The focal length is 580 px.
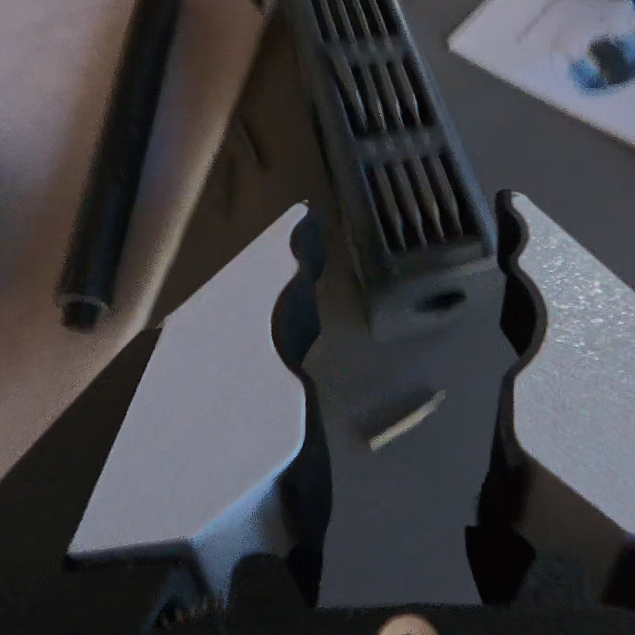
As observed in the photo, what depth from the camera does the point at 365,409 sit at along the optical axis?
18.2 centimetres

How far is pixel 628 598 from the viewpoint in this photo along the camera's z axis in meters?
0.063

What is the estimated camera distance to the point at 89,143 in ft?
0.804

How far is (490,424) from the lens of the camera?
0.558 feet

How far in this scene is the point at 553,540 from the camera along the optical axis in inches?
2.74

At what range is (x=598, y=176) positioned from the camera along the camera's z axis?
0.186 m

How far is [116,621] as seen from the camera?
0.064 metres

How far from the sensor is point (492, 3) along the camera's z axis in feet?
0.732
